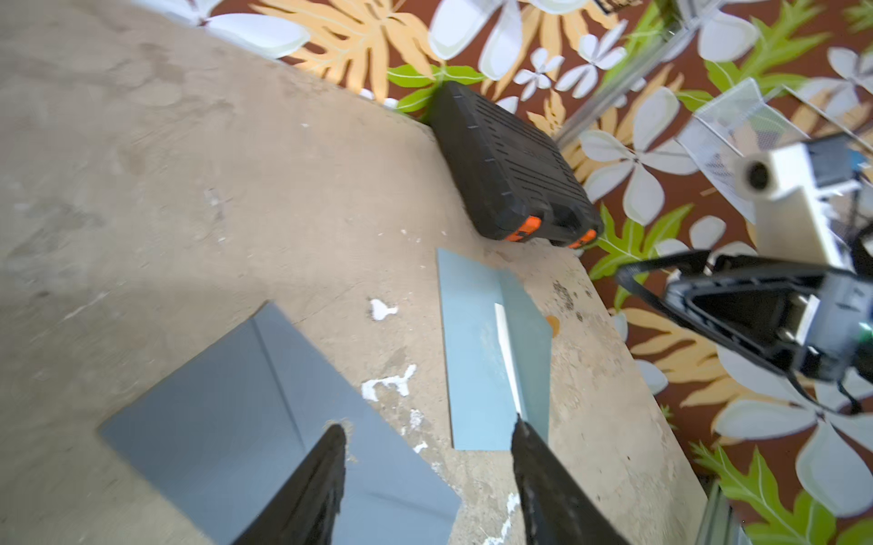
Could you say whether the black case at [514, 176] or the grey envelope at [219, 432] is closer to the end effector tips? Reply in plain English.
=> Of the black case and the grey envelope at [219, 432], the one closer to the gripper's fingertips is the grey envelope.
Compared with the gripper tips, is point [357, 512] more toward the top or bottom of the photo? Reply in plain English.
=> Point [357, 512] is closer to the bottom edge than the gripper tips.
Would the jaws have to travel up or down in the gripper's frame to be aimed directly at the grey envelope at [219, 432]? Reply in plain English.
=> In the gripper frame, pointing straight at the grey envelope at [219, 432] requires the gripper to move down.
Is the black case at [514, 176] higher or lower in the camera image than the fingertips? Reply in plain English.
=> The black case at [514, 176] is higher in the camera image.
